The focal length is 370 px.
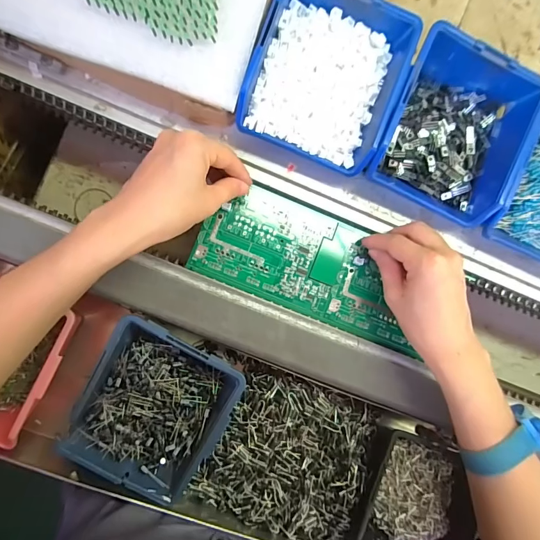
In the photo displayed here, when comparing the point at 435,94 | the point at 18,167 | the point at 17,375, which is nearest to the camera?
the point at 17,375

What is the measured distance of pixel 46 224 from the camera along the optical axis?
311 mm

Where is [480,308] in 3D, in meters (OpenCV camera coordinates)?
(0.270, 0.051, 0.484)

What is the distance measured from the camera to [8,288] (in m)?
0.238

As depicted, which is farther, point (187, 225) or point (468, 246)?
point (468, 246)

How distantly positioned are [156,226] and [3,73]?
0.209 meters

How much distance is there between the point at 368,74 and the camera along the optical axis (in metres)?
0.327

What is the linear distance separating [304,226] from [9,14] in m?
0.277

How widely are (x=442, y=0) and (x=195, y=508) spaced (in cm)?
54.1

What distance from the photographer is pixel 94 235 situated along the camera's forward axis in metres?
0.250

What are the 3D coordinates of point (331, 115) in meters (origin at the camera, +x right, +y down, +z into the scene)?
(0.053, -0.133, 0.331)

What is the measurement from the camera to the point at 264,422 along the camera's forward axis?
35.3 centimetres

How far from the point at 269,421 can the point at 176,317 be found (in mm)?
135

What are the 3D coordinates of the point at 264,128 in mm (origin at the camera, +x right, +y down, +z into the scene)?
(-5, -117, 315)

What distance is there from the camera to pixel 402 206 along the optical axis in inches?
14.01

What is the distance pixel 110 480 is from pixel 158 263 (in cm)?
19.4

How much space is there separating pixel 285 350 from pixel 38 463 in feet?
0.910

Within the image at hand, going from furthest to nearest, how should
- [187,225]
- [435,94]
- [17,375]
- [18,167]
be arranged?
[18,167]
[435,94]
[17,375]
[187,225]

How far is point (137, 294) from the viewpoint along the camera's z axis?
0.318 m

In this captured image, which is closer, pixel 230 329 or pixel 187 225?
pixel 187 225

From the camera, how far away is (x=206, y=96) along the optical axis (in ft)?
0.980

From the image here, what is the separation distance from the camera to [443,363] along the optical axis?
0.290 meters

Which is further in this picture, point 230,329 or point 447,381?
point 230,329
